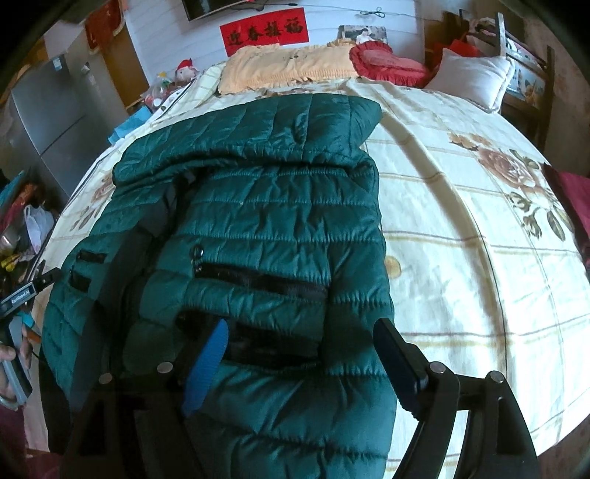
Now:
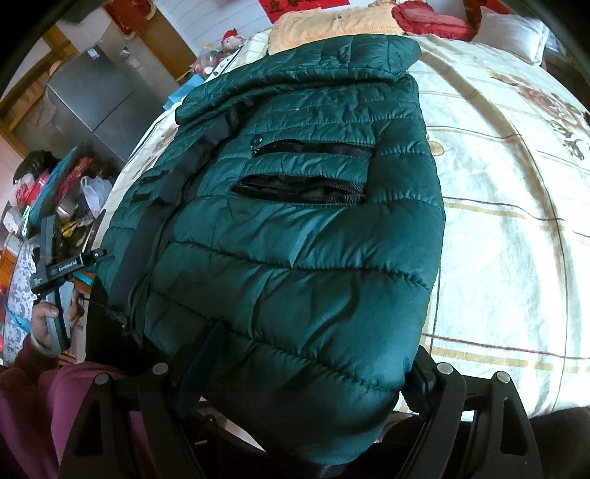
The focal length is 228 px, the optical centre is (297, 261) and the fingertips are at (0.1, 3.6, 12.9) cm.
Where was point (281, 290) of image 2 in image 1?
[255, 460]
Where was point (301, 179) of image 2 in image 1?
[252, 330]
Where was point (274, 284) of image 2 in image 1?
[245, 451]
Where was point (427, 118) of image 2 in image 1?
[385, 220]
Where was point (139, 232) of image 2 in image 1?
[84, 346]
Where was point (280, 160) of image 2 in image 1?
[226, 298]
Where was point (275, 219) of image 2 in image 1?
[233, 387]
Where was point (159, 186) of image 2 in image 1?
[97, 280]
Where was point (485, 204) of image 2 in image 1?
[437, 336]
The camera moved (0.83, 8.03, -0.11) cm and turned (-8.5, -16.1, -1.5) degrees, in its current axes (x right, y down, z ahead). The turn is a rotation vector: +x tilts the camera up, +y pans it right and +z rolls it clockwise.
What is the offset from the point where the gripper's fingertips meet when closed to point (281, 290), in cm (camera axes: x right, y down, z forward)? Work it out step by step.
Match in image 1: (255, 460)
Lens distortion: too large to triangulate
Depth by eye ~ 11.1 cm
Right of the camera = (x - centre x) * depth / focal length = (281 - 297) * 11.1 / 228 = -0.8 cm
Down from the camera = (y - centre y) * depth / focal length = (290 - 261) * 11.1 / 228 = 1.4 cm
Offset = (right, down, depth) - fingertips = (-0.8, 1.4, 11.1) - (0.1, 3.6, 12.9) = (-0.9, -2.2, -1.8) cm
Would the fingertips close on that exact spot? no
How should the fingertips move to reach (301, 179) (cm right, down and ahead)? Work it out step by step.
Match in image 1: (252, 330)
Lens distortion: small
Corrected for the turn = (252, 330) rotated by (8.5, 16.1, 1.5) degrees = (316, 293)
Disparity in y = 293 - 179 = 114 px
Pixels from centre = 293 - 261 = 32 px
Depth = (focal length * move down - pixels from centre * move ahead) / disparity = (228 * 8.03 - 32 * (-0.11)) / 114 = (1830.84 - (-3.52)) / 114 = 1834.36 / 114 = 16.1 cm
Right of the camera ~ 0.3 cm
Down from the camera ~ -6.1 cm
Offset = (right, down, depth) - fingertips = (0.3, -6.1, 16.1) - (0.1, 3.6, 12.9) = (0.2, -9.7, 3.2) cm
Would the fingertips close on that exact spot? no
